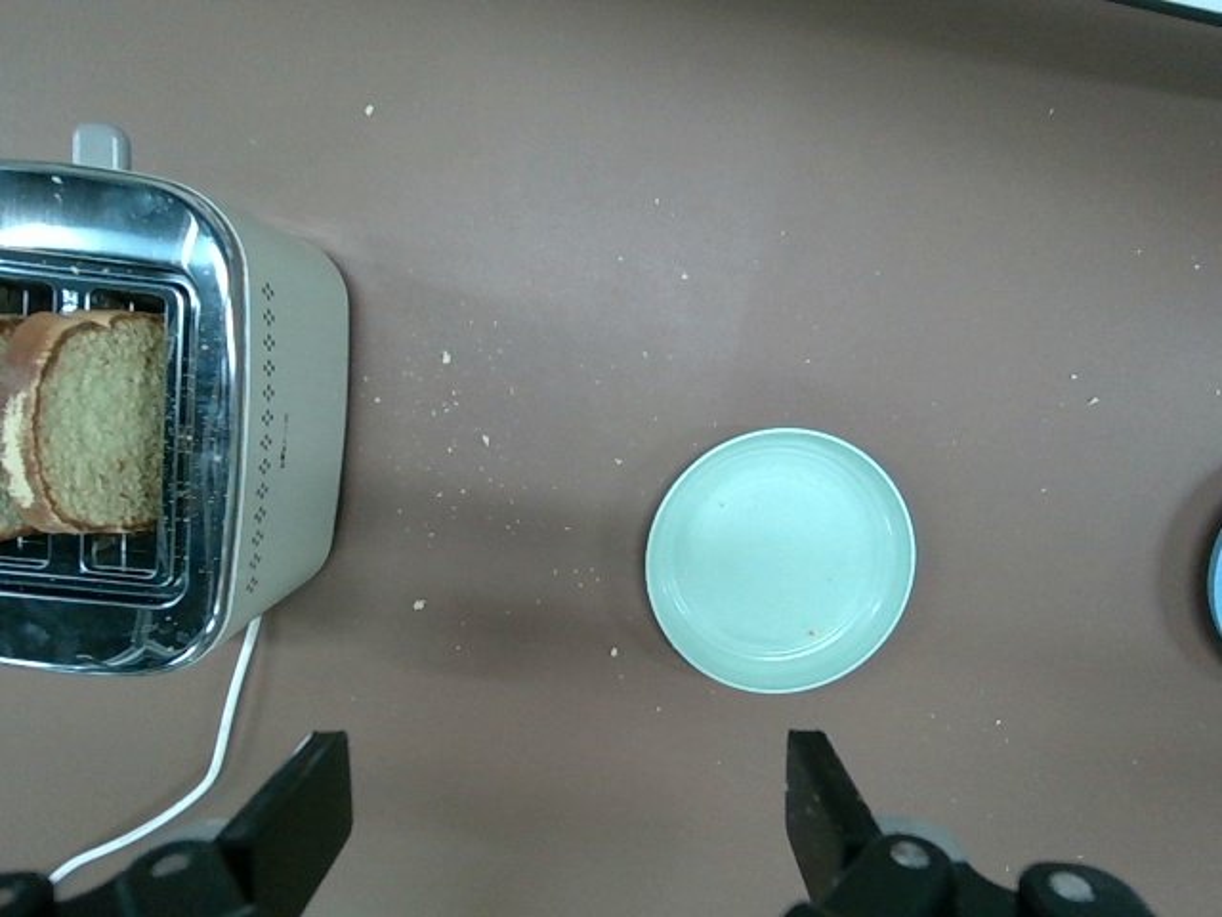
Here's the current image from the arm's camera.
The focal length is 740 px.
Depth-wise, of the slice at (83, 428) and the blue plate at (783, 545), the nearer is the slice.
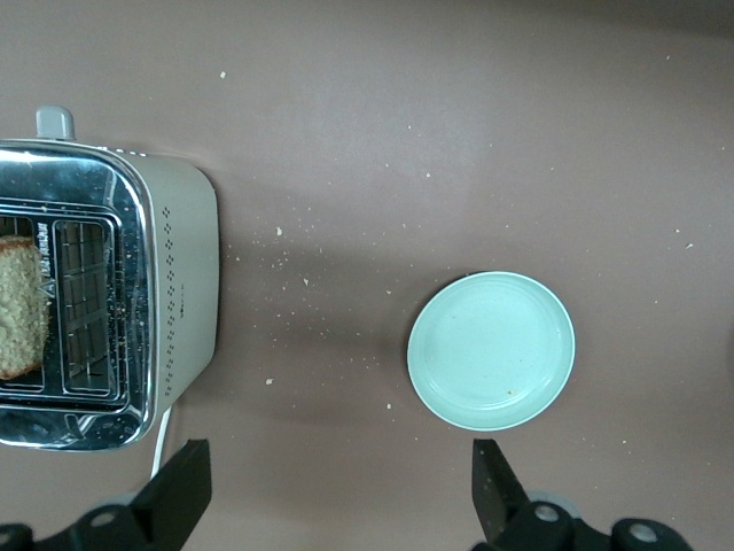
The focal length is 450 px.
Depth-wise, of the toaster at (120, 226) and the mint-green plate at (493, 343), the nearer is the toaster.
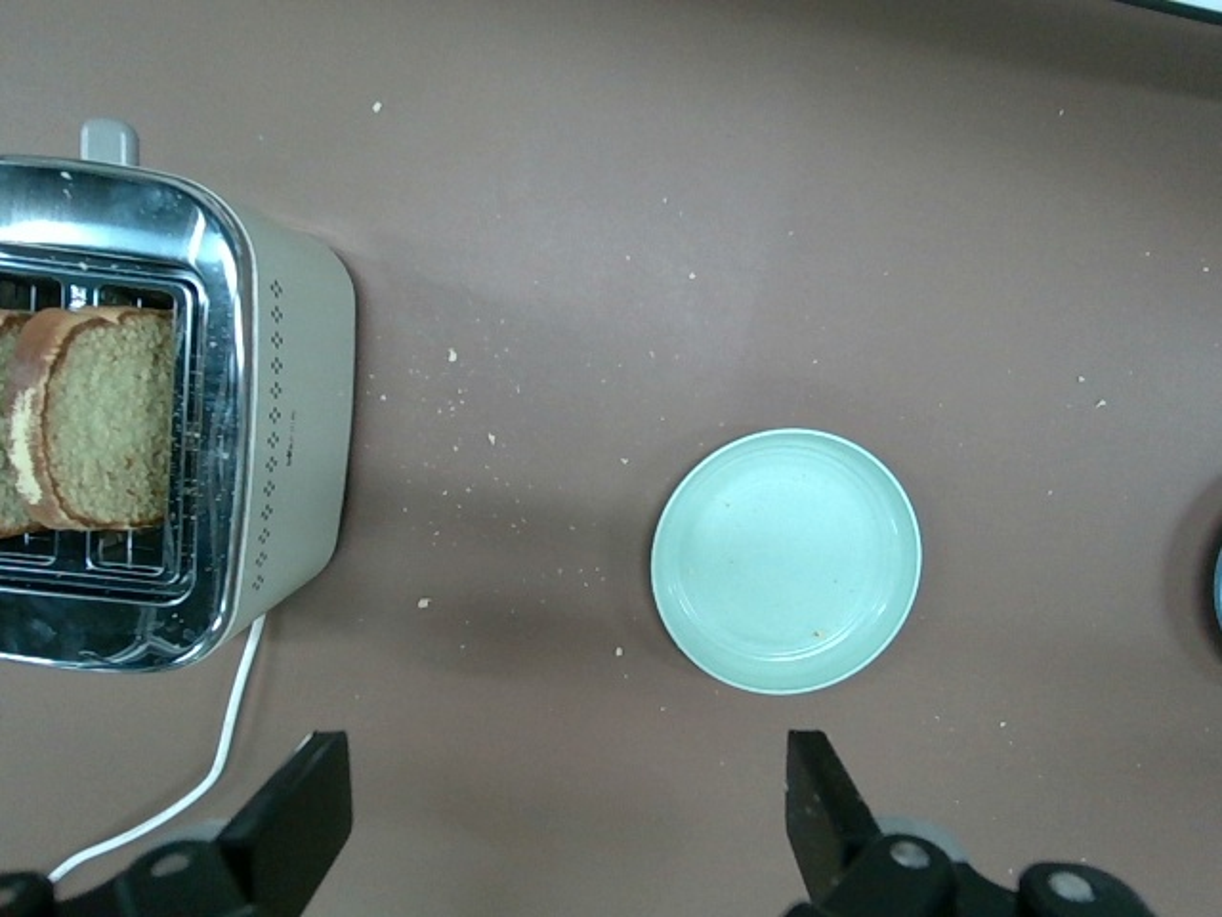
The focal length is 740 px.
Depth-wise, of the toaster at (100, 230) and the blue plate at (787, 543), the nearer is the toaster.
